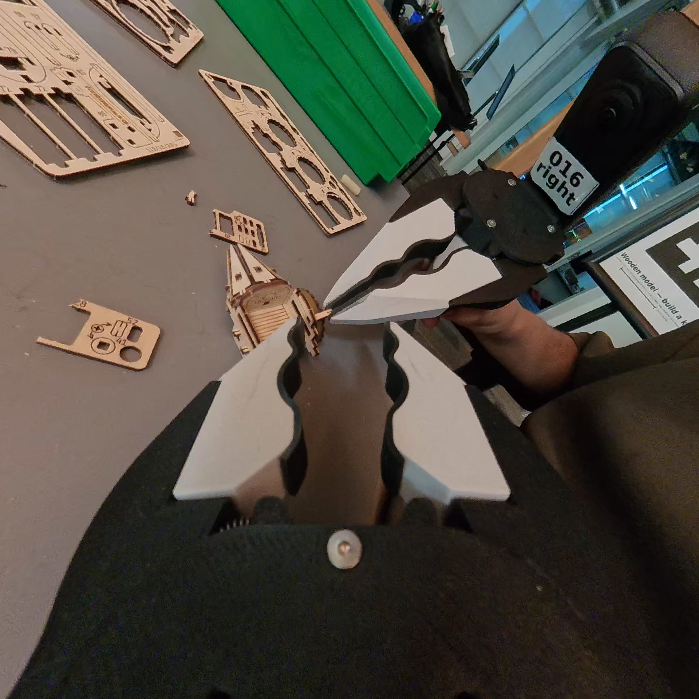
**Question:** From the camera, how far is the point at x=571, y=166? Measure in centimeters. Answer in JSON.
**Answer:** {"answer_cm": 16.2}

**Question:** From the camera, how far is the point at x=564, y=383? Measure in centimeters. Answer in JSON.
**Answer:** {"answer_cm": 35.3}

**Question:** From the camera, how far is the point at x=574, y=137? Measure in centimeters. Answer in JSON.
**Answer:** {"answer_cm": 15.2}

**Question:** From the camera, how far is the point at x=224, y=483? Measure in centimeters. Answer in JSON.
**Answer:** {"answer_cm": 6.4}

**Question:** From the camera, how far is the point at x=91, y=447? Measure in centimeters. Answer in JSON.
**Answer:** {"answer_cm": 10.0}

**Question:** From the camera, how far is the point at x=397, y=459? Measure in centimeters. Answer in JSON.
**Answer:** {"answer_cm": 7.2}

